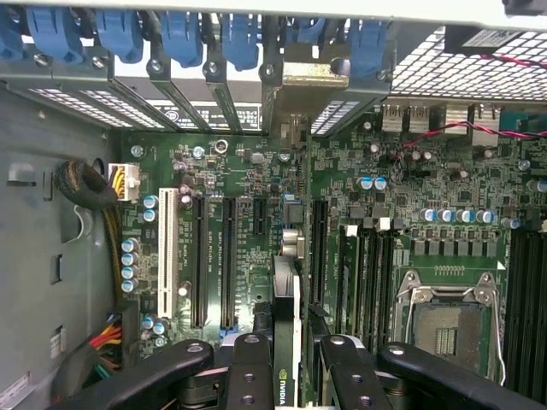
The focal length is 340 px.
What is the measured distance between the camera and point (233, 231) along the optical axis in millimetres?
232

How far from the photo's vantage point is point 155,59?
118 mm

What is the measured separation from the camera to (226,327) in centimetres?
23.3

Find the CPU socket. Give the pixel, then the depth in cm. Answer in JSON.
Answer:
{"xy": [448, 325], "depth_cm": 23.9}

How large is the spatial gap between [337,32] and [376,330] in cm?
19.9

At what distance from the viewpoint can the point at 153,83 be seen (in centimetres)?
12.5

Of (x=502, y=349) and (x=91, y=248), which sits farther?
(x=502, y=349)

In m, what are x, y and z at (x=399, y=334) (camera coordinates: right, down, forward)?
(0.090, 0.090, 0.239)

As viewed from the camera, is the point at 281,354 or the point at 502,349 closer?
the point at 281,354

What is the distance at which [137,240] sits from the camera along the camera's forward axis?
0.755 feet

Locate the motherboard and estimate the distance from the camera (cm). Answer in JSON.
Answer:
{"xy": [247, 189], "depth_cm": 23.2}

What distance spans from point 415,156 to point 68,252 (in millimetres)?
218

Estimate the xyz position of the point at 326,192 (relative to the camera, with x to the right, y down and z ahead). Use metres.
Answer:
(0.037, -0.011, 0.234)

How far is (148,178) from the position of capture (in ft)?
0.752

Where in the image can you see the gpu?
[286, 289]

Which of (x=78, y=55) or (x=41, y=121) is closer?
(x=78, y=55)

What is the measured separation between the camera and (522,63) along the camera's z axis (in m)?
0.124

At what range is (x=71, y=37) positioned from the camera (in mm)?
109

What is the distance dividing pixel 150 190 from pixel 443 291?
8.52 inches

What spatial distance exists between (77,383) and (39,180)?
0.344 ft
